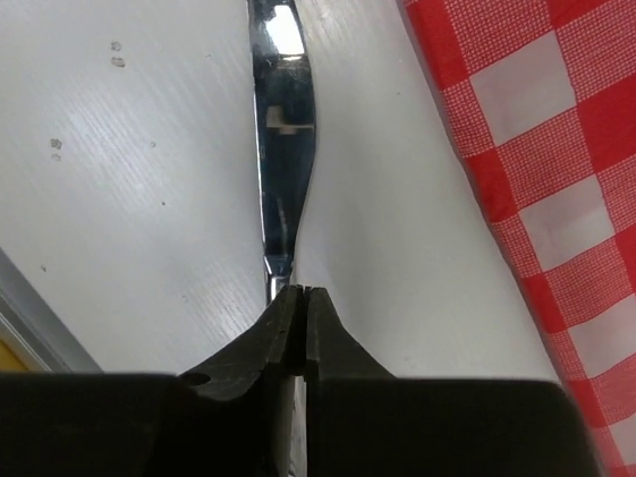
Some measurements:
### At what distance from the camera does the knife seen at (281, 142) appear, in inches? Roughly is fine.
Depth: 6 in.

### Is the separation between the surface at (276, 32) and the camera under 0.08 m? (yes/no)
No

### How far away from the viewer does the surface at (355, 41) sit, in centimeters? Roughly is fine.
It's about 16 cm away.

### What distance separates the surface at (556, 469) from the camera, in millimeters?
It's roughly 29 mm from the lens.

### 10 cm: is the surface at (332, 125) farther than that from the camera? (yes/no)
Yes

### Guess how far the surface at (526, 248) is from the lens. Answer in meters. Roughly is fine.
0.17 m.

